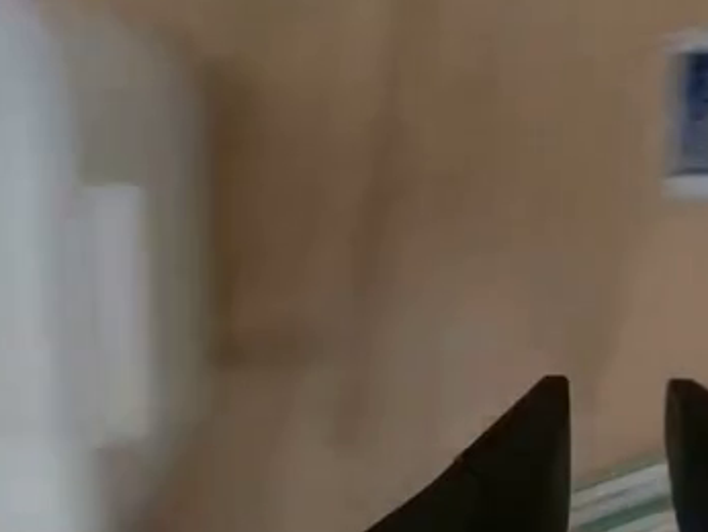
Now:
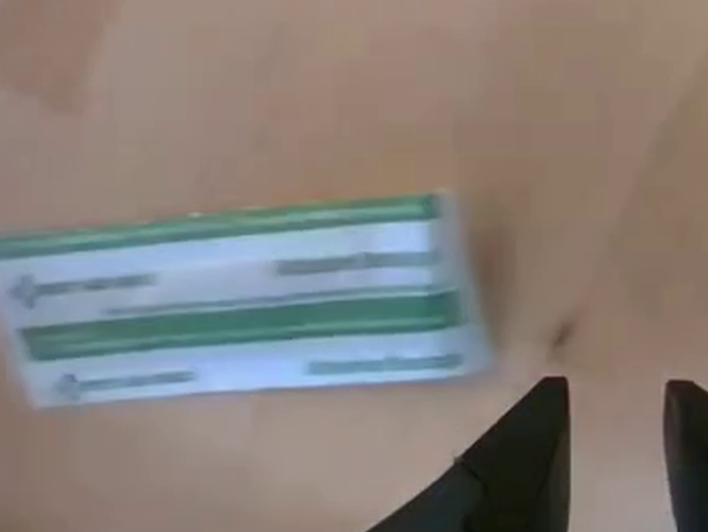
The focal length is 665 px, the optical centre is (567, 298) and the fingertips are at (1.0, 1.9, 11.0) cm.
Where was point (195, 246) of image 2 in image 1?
[651, 470]
